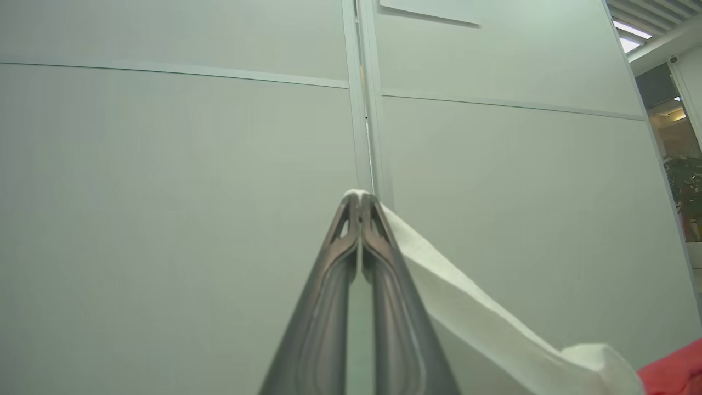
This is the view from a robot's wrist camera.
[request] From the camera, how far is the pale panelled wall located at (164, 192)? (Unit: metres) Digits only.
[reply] 0.438
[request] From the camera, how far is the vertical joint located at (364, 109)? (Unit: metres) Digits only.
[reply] 0.607
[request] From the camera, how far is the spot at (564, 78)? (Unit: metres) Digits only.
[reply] 0.806
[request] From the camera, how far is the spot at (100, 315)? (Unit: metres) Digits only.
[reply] 0.368
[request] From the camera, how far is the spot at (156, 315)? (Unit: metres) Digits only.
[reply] 0.389
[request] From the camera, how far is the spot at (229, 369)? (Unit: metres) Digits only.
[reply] 0.397
